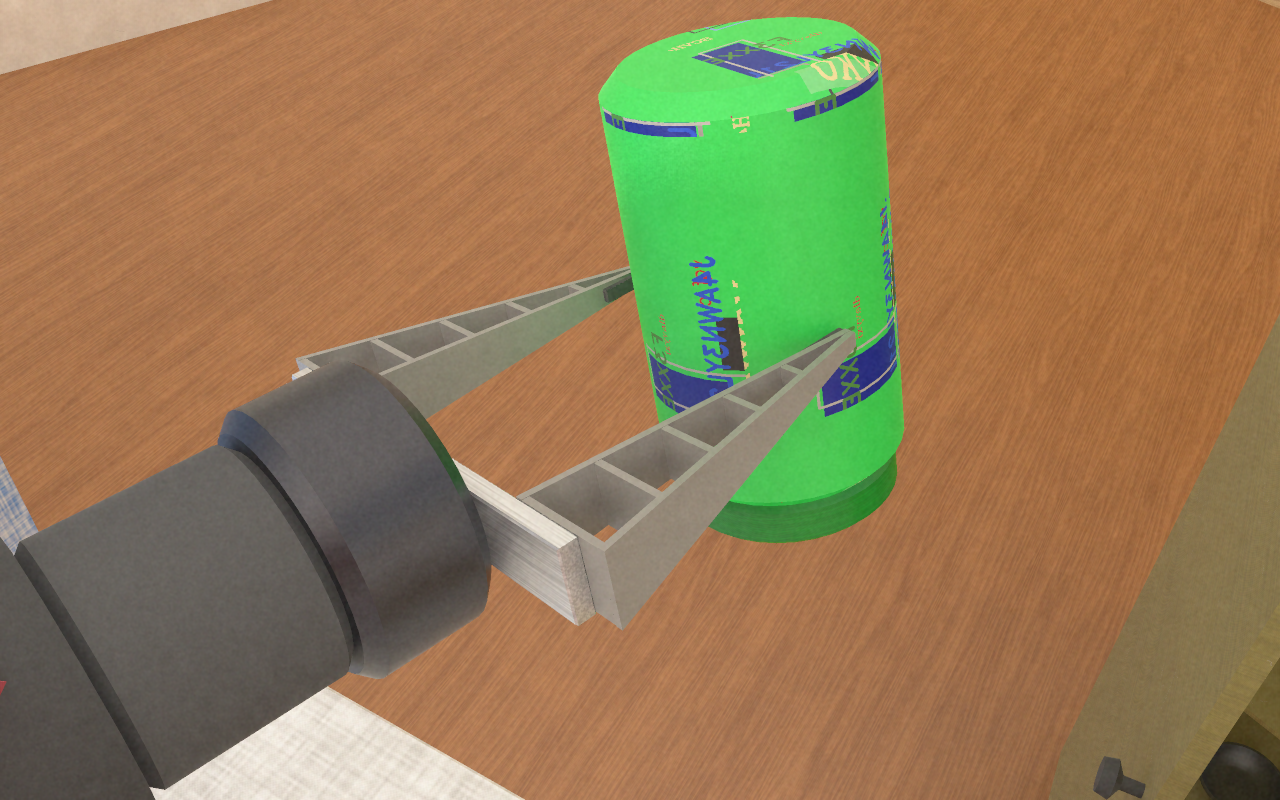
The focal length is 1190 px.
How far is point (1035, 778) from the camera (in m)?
1.312
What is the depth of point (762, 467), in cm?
35.8
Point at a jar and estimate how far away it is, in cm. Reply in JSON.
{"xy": [766, 248], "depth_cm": 32.1}
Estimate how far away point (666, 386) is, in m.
0.365
